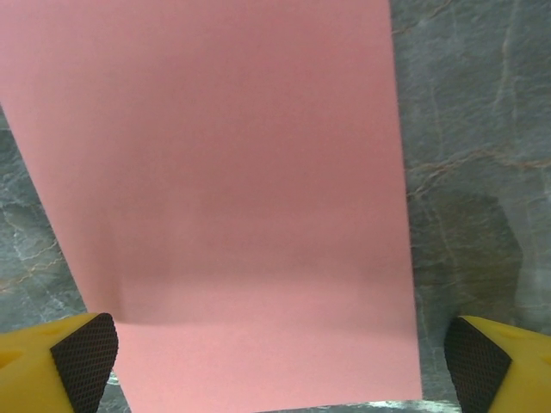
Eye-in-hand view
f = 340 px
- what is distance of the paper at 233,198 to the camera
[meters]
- Maybe 0.088 m.
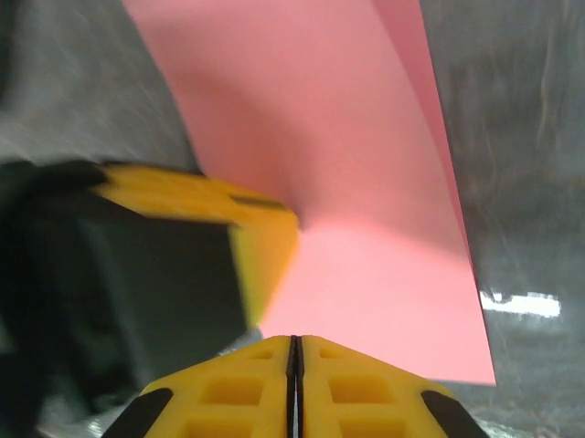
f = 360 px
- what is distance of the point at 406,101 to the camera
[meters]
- Maybe 0.110 m.
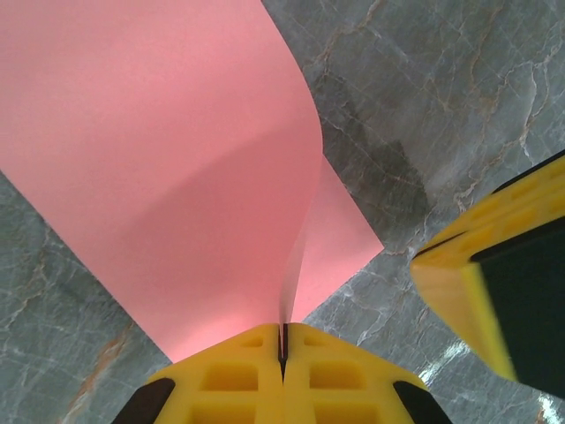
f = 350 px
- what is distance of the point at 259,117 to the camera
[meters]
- Maybe 0.133 m.
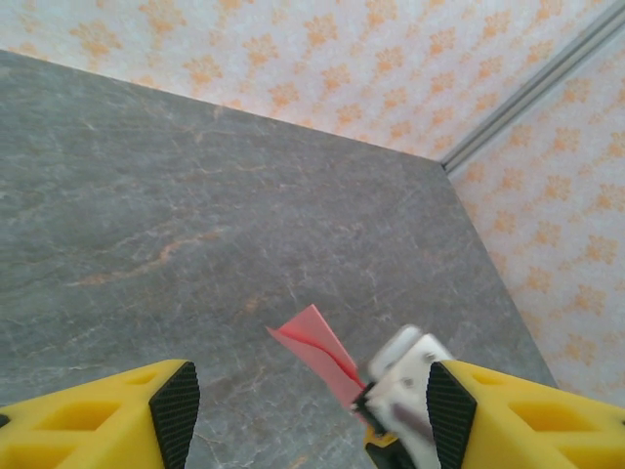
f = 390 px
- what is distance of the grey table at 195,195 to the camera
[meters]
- Maybe 0.494 m.
